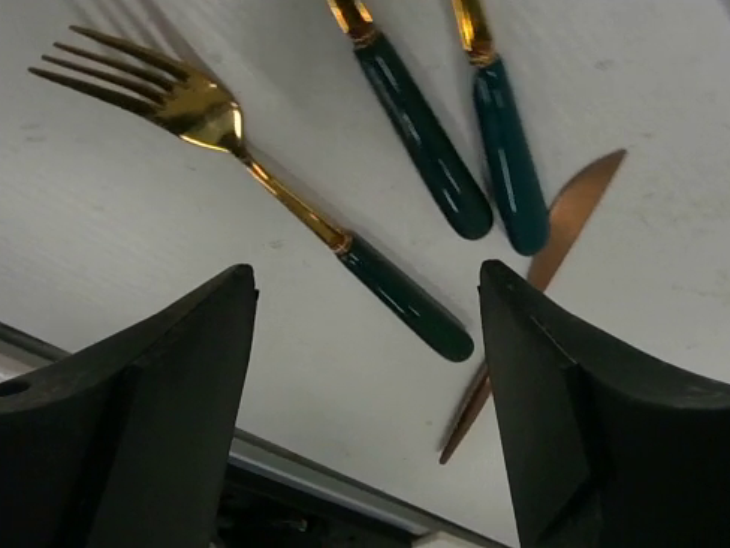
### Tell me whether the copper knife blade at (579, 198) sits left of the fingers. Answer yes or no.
no

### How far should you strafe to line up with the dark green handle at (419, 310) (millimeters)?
right: 18 mm

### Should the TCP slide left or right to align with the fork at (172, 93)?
left

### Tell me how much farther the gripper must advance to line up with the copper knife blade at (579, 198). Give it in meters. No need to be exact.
roughly 0.05 m

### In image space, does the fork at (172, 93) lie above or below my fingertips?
above

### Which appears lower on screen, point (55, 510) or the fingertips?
point (55, 510)

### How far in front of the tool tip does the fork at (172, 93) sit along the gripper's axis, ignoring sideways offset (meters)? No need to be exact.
roughly 0.05 m

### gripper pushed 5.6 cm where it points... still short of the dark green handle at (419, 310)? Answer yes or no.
no

